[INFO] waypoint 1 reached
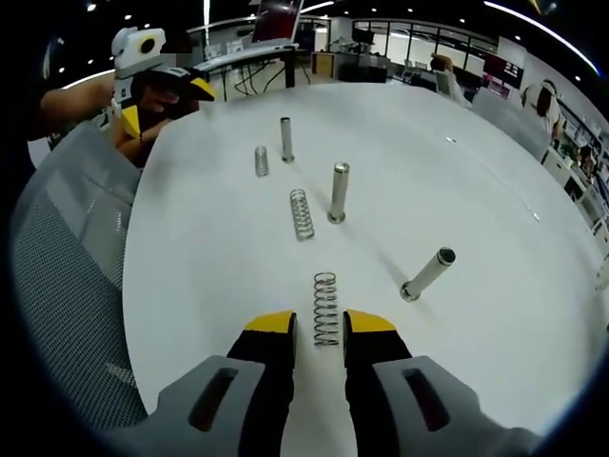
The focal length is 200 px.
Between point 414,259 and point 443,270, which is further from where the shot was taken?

Point 414,259.

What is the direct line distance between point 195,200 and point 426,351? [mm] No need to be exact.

About 264 mm.

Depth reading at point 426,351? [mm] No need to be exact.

About 104 mm.

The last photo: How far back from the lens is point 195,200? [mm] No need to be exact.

About 204 mm.

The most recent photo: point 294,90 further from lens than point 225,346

Yes.

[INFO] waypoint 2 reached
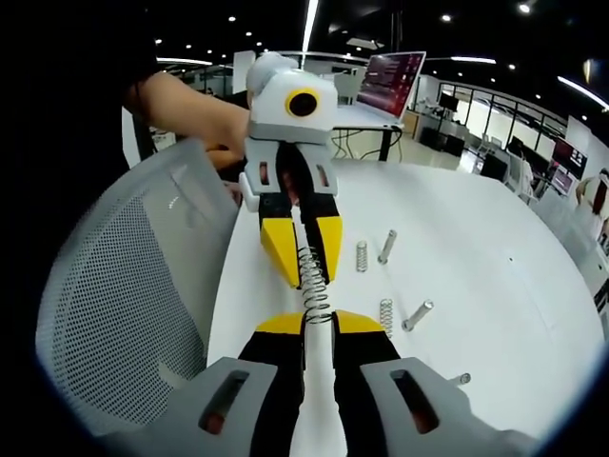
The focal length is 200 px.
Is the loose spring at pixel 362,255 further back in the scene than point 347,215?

No.

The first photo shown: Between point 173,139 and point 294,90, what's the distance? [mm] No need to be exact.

About 383 mm.

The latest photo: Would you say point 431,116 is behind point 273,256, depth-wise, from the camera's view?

Yes.

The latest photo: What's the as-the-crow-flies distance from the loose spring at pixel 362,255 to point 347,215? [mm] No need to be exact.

About 111 mm.

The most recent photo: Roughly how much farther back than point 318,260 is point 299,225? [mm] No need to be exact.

About 215 mm.

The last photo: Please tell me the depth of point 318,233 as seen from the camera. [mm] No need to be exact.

About 145 mm.

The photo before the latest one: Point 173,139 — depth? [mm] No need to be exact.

About 338 mm.

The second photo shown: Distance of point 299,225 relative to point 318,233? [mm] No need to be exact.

About 212 mm.

